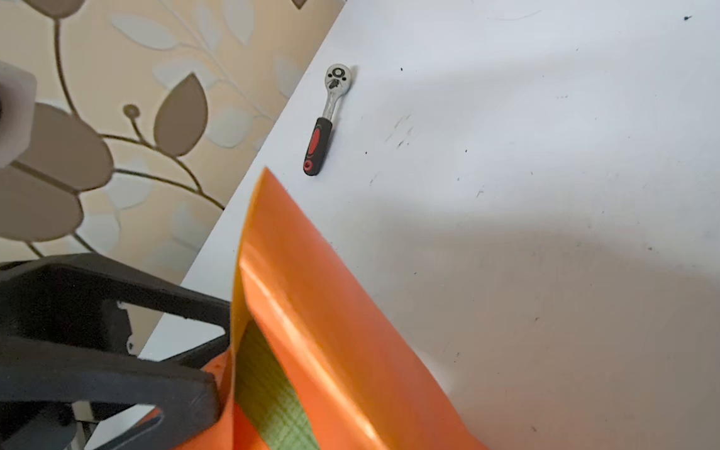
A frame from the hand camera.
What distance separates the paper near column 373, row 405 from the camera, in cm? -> 8.8 cm
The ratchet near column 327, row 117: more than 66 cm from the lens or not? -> nope
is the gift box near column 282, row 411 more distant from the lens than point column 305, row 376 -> yep
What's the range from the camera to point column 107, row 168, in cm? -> 65.1 cm
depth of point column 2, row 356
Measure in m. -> 0.141 m
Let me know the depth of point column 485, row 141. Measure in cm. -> 31.9 cm
